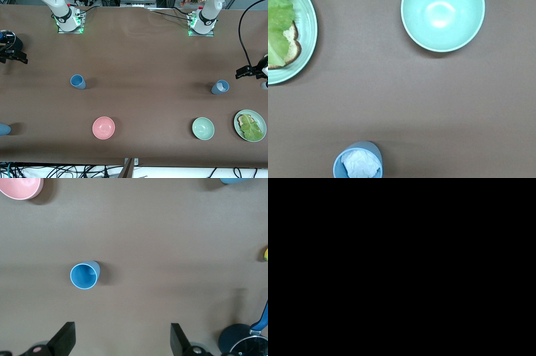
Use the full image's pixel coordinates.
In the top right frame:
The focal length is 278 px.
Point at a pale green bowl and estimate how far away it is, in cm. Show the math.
Location: (443, 8)
Edge pixels: (401, 8), (485, 8)
Apparent span = 485 - 401 = 84 px
Actual span ≈ 13.5 cm
Depth = focal length · actual span / apparent span = 278 · 13.5 / 84 = 44.7 cm
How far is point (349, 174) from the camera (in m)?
0.49
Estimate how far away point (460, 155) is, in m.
0.54
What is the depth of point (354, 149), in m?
0.48
